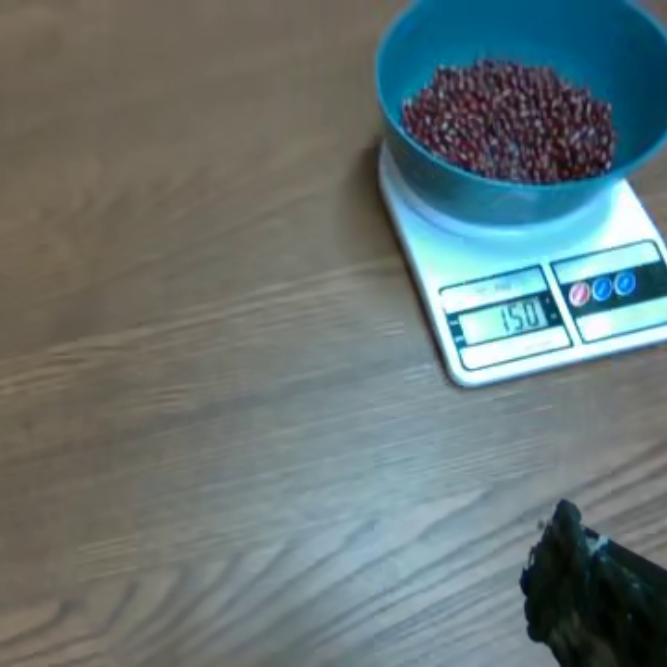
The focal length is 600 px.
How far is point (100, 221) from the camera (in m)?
0.45
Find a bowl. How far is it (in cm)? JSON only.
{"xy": [599, 39], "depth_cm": 37.2}
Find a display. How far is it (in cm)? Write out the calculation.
Position in the image: (512, 317)
Opposite edges: (461, 331), (544, 310)
Size in pixels = sqrt((544 - 461)^2 + (331 - 310)^2) = 86 px
True size ≈ 5.3 cm
Distance from the camera = focal length * true size / size in pixels = 600 * 5.3 / 86 = 37.0 cm
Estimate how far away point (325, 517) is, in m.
0.34
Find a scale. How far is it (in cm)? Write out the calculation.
Position in the image: (558, 293)
Opposite edges: (413, 272), (647, 215)
Size in pixels = sqrt((647 - 413)^2 + (272 - 215)^2) = 241 px
True size ≈ 15.4 cm
Distance from the camera = focal length * true size / size in pixels = 600 * 15.4 / 241 = 38.3 cm
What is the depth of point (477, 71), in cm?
40.2
